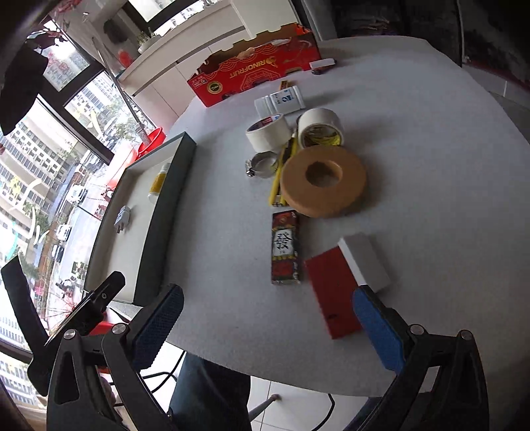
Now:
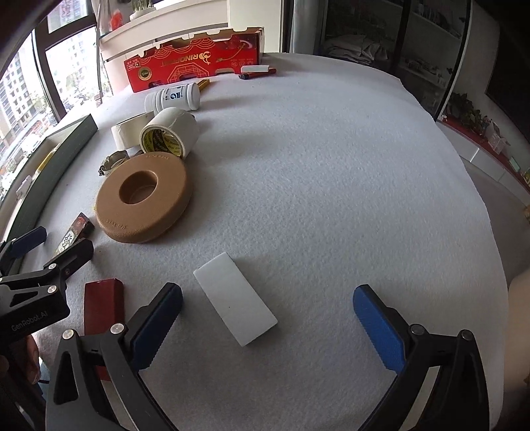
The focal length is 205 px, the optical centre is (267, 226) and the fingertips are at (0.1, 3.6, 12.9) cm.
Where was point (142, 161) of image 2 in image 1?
[312, 153]
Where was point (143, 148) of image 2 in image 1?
[302, 144]
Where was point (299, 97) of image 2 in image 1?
[379, 84]
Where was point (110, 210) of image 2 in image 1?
[311, 197]
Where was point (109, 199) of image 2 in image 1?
[304, 188]
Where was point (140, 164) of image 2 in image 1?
[313, 156]
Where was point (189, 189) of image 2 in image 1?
[364, 168]
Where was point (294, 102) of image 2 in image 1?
[379, 89]
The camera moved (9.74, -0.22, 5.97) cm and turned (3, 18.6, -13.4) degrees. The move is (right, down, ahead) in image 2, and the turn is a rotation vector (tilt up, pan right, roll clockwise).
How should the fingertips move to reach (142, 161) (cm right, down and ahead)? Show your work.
Match in image 1: (312, 153)
Lens distortion: too large to triangulate
Estimated depth ≈ 14.1 cm
Right of the camera ≈ -10.4 cm
Down from the camera ≈ -5.5 cm
From the fingertips = (right, down, depth) - fingertips = (-10.4, -5.5, 14.1) - (0.1, 3.6, 12.9) = (-10.5, -9.1, 1.2) cm
Between the fingers? no
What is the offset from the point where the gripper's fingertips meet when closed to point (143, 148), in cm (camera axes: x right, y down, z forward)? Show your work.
Match in image 1: (302, 144)
Lens distortion: too large to triangulate
Estimated depth ≈ 14.8 cm
Right of the camera ≈ -11.0 cm
Down from the camera ≈ -7.0 cm
From the fingertips = (right, down, depth) - fingertips = (-11.0, -7.0, 14.8) - (0.1, 3.6, 12.9) = (-11.1, -10.6, 1.9) cm
Between the fingers? no
